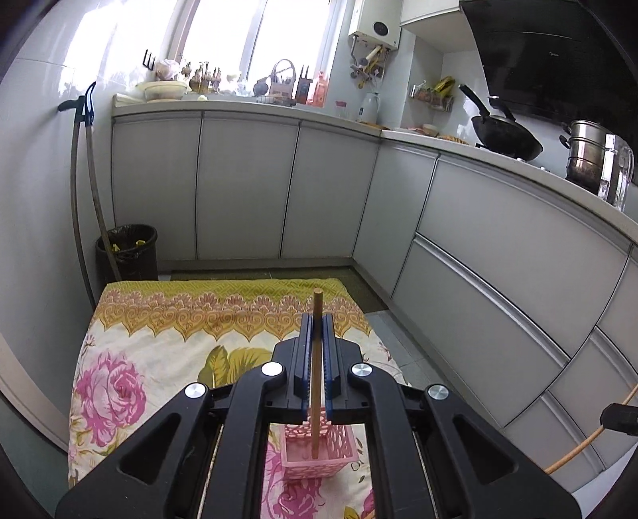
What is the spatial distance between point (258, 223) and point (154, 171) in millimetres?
520

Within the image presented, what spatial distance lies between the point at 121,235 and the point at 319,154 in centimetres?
90.7

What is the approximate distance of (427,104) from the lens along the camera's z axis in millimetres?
1237

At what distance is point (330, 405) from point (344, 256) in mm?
1294

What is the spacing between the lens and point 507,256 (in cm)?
54.3

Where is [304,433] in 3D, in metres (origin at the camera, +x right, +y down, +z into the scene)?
(-0.019, 0.231, 0.270)

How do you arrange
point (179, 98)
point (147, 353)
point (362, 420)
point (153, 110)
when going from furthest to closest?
point (179, 98), point (153, 110), point (147, 353), point (362, 420)

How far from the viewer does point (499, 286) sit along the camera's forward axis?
56.9 cm

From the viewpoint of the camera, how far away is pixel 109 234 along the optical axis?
69.1cm

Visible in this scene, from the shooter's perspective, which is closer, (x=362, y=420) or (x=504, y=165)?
(x=362, y=420)

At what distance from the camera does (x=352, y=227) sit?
1262 mm

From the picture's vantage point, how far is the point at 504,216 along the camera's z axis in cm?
54.5

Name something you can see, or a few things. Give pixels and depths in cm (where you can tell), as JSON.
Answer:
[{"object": "black waste bin", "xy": [128, 252], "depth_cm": 61.2}, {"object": "steel pot", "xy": [586, 160]}, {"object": "grey cabinet doors", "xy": [239, 184], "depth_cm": 94.5}, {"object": "black wok", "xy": [507, 136], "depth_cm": 61.8}, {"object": "small pink perforated plastic basket", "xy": [319, 459]}, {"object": "single thin wooden chopstick", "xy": [316, 371]}]

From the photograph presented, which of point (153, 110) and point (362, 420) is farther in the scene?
point (153, 110)

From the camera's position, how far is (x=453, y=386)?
73.5cm

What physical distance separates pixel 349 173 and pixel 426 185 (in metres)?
0.396

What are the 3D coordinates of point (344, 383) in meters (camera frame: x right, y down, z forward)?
(0.008, 0.041, 0.075)

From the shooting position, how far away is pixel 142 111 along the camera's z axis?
0.621 m
